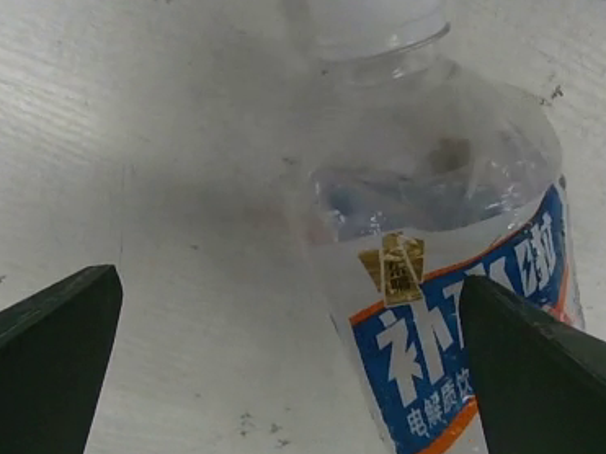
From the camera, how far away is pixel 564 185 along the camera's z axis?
0.210 meters

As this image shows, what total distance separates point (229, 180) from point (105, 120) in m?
0.040

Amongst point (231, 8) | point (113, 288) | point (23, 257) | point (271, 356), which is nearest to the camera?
point (113, 288)

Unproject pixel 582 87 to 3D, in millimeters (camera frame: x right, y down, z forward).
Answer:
(87, -44, 198)

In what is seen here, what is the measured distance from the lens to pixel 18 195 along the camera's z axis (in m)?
0.192

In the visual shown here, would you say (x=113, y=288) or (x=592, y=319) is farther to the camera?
(x=592, y=319)

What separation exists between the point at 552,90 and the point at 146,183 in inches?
5.06

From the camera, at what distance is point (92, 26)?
0.176 m

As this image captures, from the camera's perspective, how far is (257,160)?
0.196 meters

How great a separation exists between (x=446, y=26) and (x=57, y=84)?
11.3 centimetres

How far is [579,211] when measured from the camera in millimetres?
215

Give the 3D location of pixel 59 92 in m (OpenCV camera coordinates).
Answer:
(-0.069, -0.038, 0.182)

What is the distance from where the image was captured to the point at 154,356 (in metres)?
0.219

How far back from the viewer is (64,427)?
12.0 cm

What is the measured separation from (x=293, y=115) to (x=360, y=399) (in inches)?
4.28

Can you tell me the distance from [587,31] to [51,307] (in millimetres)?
168

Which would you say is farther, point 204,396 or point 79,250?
point 204,396

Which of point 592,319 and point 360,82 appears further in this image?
point 592,319

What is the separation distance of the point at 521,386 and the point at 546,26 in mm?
124

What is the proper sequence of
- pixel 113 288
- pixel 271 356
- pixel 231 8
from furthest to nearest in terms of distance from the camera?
pixel 271 356 > pixel 231 8 > pixel 113 288

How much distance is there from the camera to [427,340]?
15.7 cm

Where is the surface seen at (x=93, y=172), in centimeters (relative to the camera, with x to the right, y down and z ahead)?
(-6.2, -1.6, 19.2)

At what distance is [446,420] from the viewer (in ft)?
0.534
